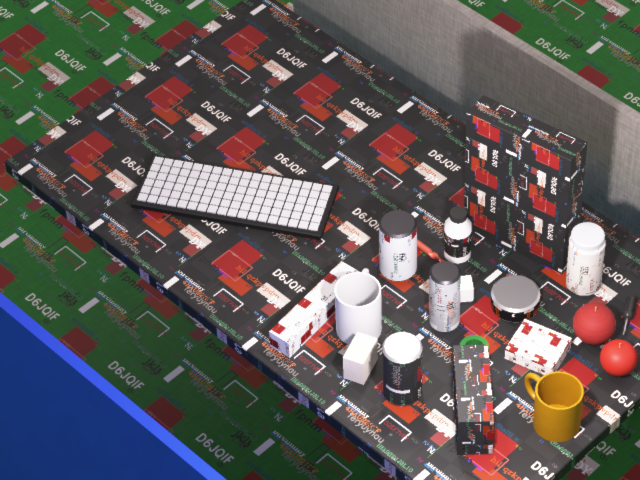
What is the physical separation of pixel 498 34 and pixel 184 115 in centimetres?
61.4

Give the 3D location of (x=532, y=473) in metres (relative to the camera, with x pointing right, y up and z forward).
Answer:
(0.346, -0.380, 3.410)

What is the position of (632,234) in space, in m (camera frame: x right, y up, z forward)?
(0.559, 0.010, 3.748)

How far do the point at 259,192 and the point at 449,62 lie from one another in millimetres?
500

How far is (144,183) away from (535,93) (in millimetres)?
745

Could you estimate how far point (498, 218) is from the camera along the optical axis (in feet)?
12.13

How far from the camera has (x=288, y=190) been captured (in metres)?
3.83

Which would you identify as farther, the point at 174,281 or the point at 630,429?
the point at 630,429

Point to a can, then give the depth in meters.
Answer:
(444, 296), 3.536 meters

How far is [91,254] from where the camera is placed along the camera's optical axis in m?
4.58

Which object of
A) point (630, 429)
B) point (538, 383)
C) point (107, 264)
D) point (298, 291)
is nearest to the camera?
point (538, 383)

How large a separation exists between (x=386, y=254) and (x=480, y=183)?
20.7 centimetres

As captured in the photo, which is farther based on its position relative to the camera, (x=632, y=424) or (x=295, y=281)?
(x=632, y=424)

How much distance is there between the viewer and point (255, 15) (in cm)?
416.7

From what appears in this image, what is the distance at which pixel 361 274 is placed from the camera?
3572 mm

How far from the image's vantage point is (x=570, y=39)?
498.4cm

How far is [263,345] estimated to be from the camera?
3606mm

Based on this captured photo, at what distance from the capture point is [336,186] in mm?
3831

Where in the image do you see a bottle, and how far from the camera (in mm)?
(457, 236), 3663 mm
